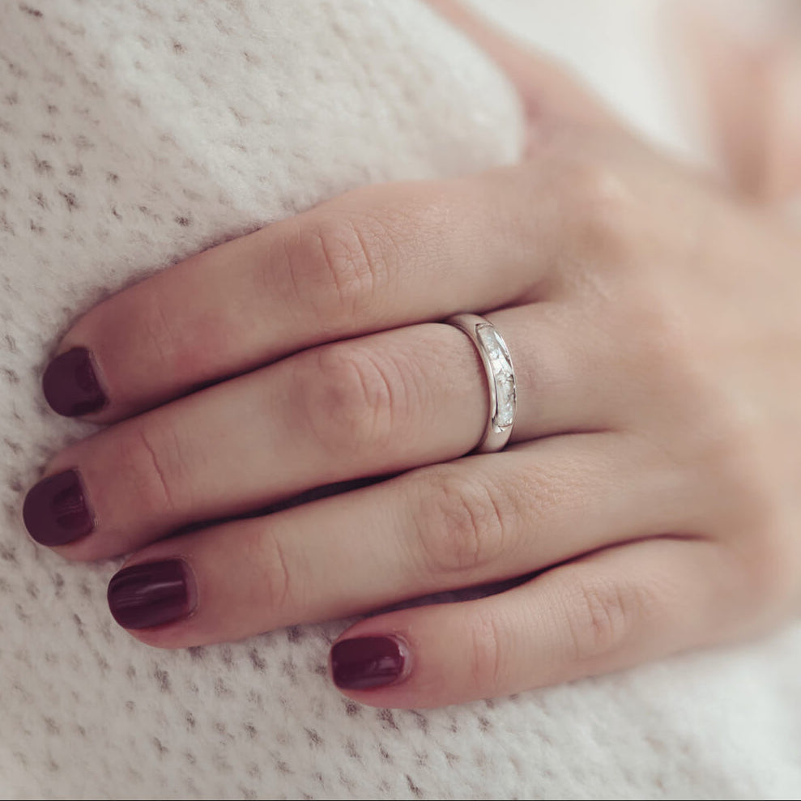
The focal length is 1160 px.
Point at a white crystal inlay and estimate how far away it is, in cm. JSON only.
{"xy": [500, 375], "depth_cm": 16.2}
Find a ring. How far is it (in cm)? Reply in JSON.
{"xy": [495, 379], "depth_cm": 16.1}
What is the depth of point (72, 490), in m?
0.15
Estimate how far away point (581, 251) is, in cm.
17.7
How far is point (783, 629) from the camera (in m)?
0.19
